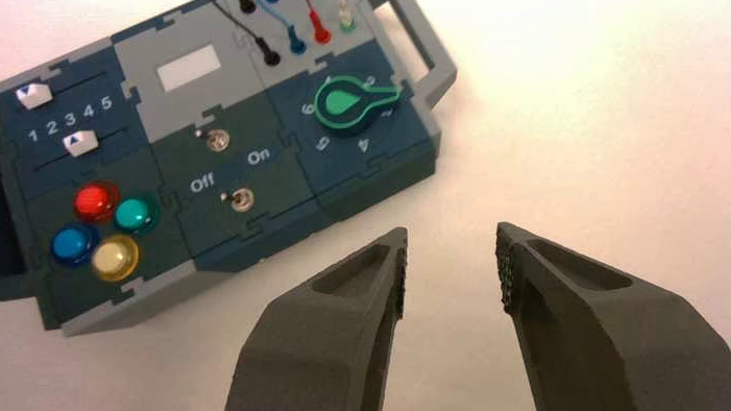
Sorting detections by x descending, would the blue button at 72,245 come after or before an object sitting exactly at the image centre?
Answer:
After
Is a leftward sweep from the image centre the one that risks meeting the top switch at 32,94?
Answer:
Yes
